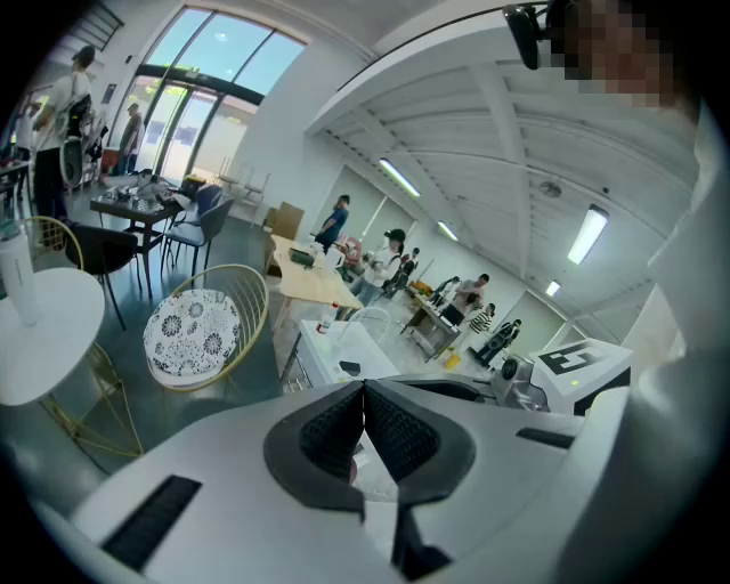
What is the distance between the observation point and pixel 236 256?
195.2 centimetres

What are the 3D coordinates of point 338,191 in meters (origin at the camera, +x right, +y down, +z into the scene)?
(-0.653, -2.626, 3.967)

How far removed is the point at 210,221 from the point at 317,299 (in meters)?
1.05

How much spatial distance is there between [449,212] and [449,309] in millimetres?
2346

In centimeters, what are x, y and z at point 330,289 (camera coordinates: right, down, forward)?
(-31.5, -4.8, 158.7)

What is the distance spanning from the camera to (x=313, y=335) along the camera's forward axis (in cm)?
86.0

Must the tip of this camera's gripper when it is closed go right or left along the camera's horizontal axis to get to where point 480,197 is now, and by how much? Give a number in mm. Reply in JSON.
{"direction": "right", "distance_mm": 2005}

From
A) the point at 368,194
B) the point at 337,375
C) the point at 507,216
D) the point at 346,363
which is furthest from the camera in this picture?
the point at 368,194

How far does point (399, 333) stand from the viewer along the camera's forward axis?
3191mm

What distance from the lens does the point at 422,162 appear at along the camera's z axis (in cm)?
249.3

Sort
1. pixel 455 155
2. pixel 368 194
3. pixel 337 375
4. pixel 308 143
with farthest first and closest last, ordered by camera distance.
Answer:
pixel 368 194 → pixel 308 143 → pixel 455 155 → pixel 337 375

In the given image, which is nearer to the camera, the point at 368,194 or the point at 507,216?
the point at 507,216

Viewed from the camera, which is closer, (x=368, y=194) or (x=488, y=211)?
(x=488, y=211)

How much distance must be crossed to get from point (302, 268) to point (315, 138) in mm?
3520

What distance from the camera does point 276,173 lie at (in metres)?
3.09

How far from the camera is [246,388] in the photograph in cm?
85.2

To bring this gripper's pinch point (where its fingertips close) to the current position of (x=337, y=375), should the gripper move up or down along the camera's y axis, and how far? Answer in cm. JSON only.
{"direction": "down", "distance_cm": 32.3}

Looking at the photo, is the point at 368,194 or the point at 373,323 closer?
the point at 373,323

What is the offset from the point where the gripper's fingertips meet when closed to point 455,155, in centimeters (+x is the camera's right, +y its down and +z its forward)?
(105.2, -166.0, 142.4)

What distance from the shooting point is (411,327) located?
333.9 cm

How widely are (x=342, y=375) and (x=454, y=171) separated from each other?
3143mm

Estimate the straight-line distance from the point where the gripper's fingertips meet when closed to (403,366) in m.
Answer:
2.57

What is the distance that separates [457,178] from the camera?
7.653 ft

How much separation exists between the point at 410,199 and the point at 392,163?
245.1 cm

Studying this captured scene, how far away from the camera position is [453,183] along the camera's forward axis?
100.38 inches

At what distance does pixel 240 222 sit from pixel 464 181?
4.27m

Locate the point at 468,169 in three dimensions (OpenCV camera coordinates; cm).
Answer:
(150.1, -180.3, 193.6)
